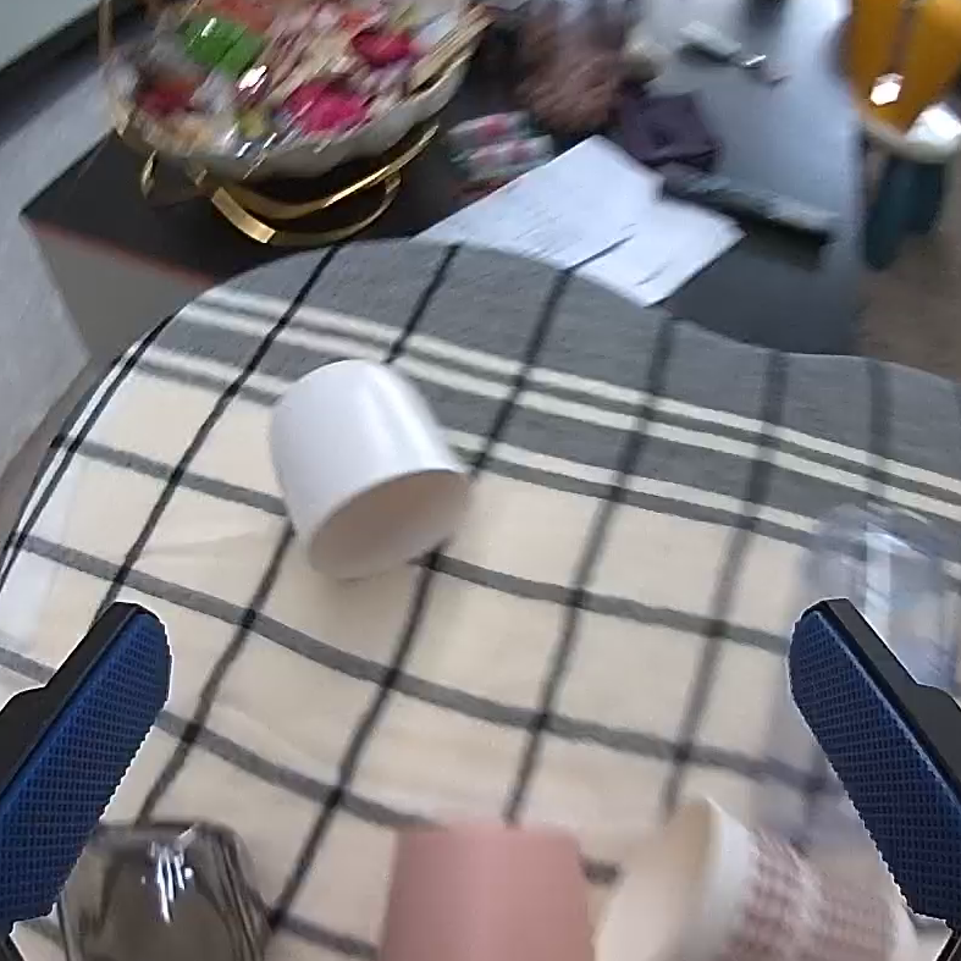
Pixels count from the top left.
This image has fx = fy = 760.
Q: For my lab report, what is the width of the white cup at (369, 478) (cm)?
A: Roughly 6.2 cm.
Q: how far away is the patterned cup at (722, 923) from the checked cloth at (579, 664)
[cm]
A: Roughly 12.5 cm.
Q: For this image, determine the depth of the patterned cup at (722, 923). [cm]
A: Roughly 16.3 cm.
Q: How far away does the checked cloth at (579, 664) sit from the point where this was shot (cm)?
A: Roughly 27.7 cm.
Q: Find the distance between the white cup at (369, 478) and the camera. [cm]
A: Roughly 24.8 cm.
